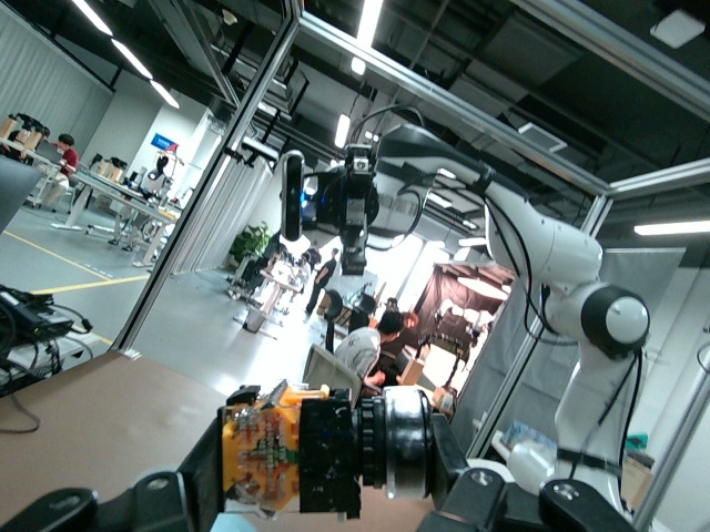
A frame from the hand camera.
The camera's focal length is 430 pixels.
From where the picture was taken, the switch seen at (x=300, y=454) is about 13.0 cm away.
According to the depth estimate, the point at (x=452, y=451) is 12.7 cm from the camera.
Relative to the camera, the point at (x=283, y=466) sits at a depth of 13.2 cm.
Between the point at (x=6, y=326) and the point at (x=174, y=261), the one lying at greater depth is the point at (x=174, y=261).
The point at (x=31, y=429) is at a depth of 78.7 cm.
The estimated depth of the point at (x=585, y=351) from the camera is 70.7 cm.
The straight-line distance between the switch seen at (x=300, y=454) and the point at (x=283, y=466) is 0.7 cm.
